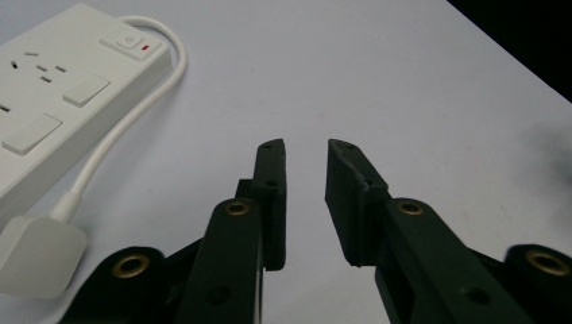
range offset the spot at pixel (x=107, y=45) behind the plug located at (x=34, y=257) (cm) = 8.6
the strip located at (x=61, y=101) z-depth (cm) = 19.2
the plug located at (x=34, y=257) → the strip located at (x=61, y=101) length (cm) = 10.4
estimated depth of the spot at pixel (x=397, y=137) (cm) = 28.8
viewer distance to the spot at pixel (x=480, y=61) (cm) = 42.2
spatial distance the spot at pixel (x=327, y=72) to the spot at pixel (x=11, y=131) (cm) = 26.2
